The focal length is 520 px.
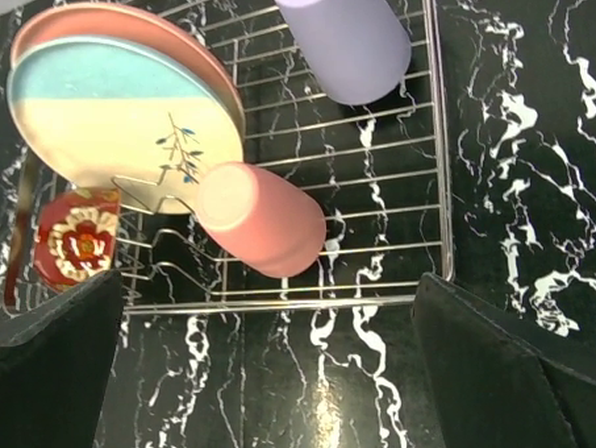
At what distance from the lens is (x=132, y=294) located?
1.761 ft

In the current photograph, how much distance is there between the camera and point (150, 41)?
37.1cm

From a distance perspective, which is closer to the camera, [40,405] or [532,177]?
[40,405]

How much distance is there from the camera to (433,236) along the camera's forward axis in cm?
42.9

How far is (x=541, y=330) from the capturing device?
102mm

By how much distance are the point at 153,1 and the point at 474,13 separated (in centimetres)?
40.0

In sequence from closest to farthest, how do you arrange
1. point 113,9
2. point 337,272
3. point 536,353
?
point 536,353 → point 113,9 → point 337,272

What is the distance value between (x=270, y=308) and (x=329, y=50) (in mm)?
227

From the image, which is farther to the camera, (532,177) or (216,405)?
(216,405)

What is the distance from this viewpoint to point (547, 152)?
16.13 inches

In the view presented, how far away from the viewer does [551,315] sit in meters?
0.38

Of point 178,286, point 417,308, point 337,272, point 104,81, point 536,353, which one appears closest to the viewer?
point 536,353

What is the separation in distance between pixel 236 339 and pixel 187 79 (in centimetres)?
23.6

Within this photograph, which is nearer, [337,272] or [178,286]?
[337,272]

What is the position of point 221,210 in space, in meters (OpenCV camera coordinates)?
(-0.053, -0.010, 0.356)

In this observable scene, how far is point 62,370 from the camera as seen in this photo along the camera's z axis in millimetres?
107

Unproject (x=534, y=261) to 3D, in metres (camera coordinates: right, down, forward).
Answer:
(0.177, 0.028, 0.394)

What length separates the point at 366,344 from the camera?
428 mm

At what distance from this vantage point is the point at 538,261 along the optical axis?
15.49 inches

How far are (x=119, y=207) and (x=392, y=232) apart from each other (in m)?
0.24

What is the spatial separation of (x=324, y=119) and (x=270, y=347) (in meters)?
0.22

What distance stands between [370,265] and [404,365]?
3.37 inches

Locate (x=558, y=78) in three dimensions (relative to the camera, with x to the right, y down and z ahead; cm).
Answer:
(20.8, -11.7, 42.1)
